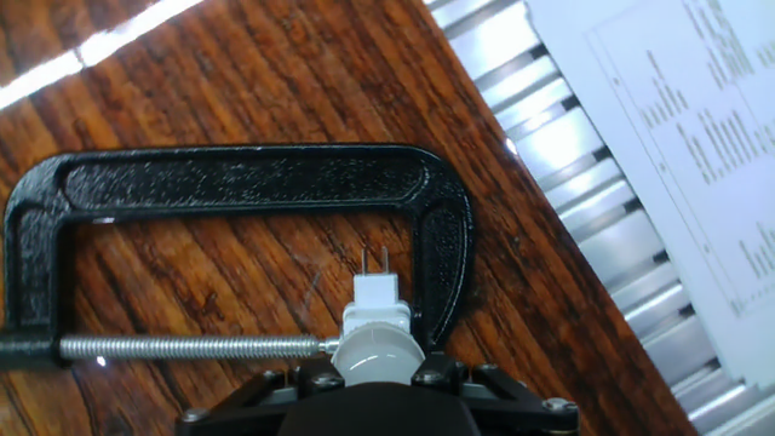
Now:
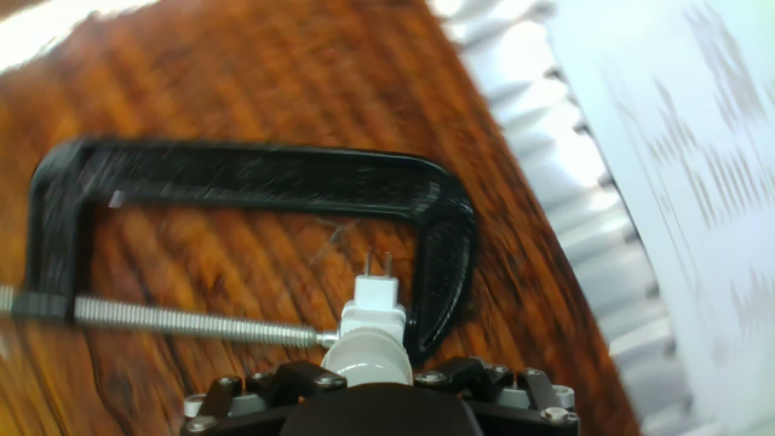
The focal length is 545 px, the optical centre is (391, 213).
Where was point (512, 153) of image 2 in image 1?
[503, 133]
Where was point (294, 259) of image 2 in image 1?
[289, 264]
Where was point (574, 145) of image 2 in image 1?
[565, 120]
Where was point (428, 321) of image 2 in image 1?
[433, 313]
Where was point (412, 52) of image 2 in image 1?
[391, 40]
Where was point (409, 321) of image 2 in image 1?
[415, 314]
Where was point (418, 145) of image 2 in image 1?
[406, 134]
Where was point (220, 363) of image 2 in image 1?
[221, 388]
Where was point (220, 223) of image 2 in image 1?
[207, 234]
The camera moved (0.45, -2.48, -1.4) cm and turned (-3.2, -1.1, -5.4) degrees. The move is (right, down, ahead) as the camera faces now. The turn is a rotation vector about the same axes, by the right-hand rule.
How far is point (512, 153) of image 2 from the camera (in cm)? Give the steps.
Same point in image 1: (503, 133)
Lens distortion: small
Corrected for the turn = (503, 133) rotated by (3.2, 1.1, 5.4) degrees = (524, 113)
Disparity in y = 113 - 153 = -40 px
Pixels from centre = 113 - 213 = -100 px
Depth = (focal length * move down - pixels from centre * move ahead) / disparity = (545 * (-2.48) - (-100) * (-1.4)) / (-40) = (-1351.6 - 140) / (-40) = -1491.6 / (-40) = 37.3 cm
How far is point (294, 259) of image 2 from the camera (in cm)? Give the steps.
Same point in image 1: (289, 264)
Lens distortion: small
Corrected for the turn = (289, 264) rotated by (3.2, 1.1, 5.4) degrees = (297, 224)
Disparity in y = 224 - 259 = -35 px
Pixels from centre = 224 - 213 = 11 px
Depth = (focal length * move down - pixels from centre * move ahead) / disparity = (545 * (-2.48) - 11 * (-1.4)) / (-35) = (-1351.6 - (-15.4)) / (-35) = -1336.2 / (-35) = 38.2 cm
